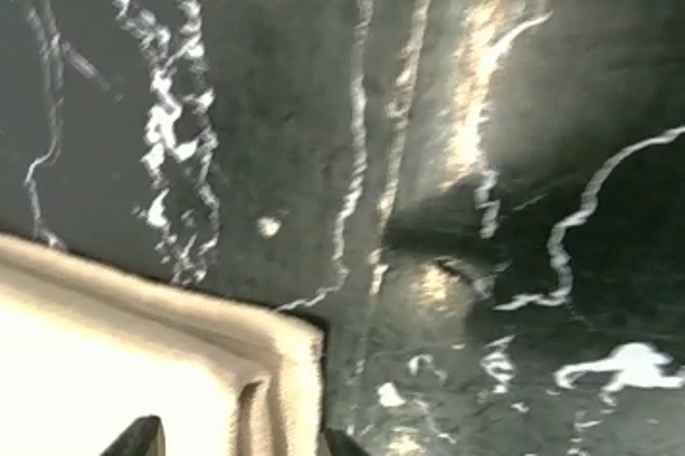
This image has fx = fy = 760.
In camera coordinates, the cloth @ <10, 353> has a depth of 26 centimeters.
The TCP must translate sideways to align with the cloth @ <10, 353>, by 8 centimeters left.
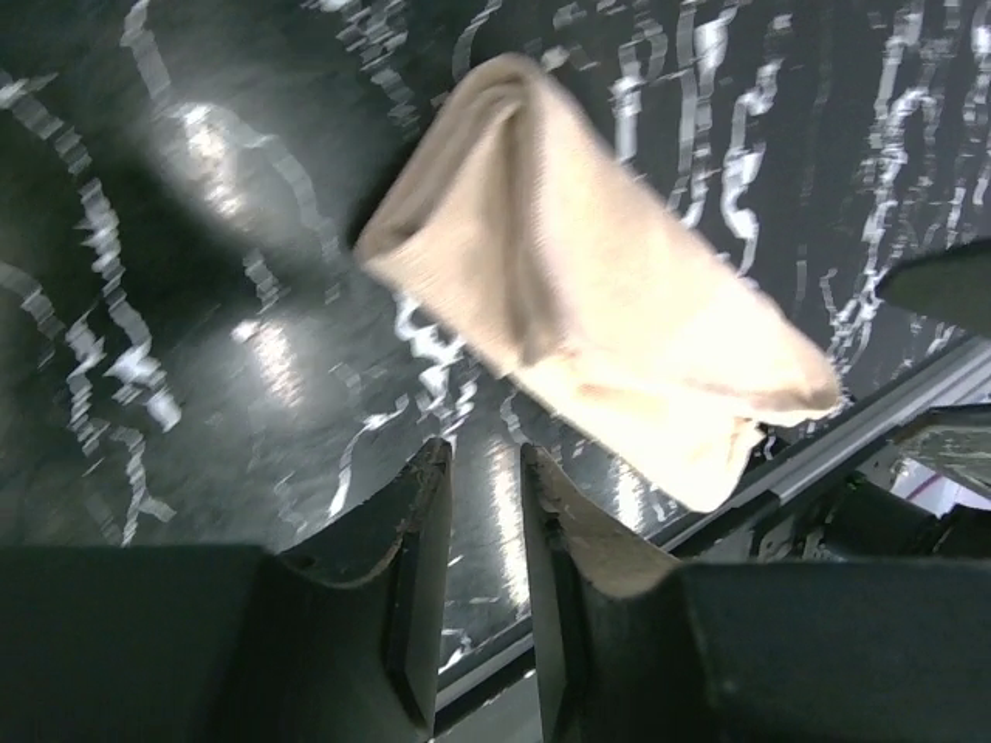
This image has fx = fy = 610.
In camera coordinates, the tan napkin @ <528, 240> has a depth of 19 centimeters.
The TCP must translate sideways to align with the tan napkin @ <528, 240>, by 1 centimeter right.
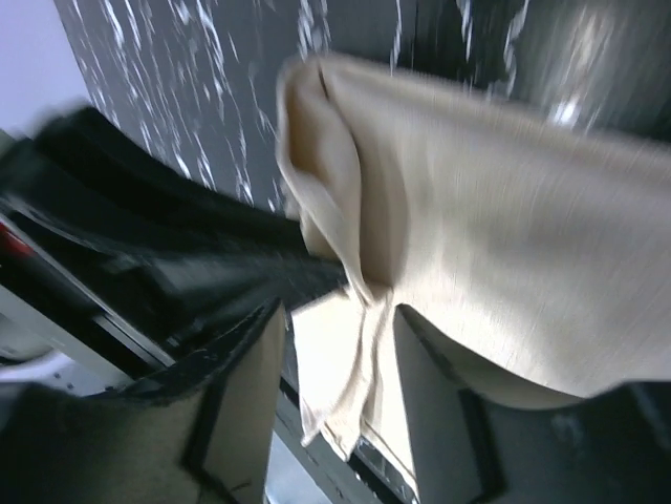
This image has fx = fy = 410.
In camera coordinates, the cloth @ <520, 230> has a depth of 14 centimeters.
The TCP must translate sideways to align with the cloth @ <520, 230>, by 6 centimeters right.
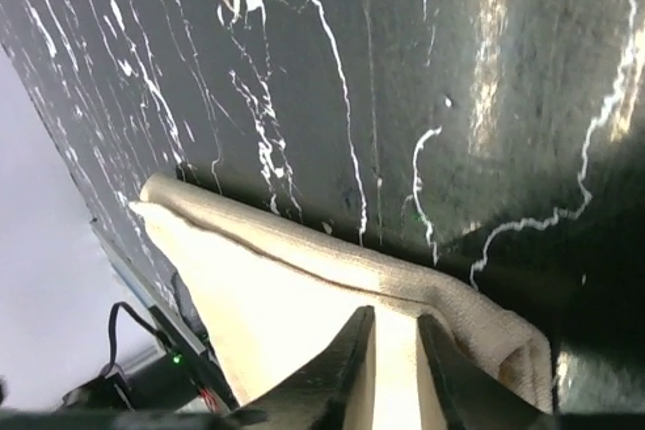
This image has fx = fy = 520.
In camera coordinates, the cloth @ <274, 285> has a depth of 21 centimeters.
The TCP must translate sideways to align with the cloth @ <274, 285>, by 5 centimeters left.
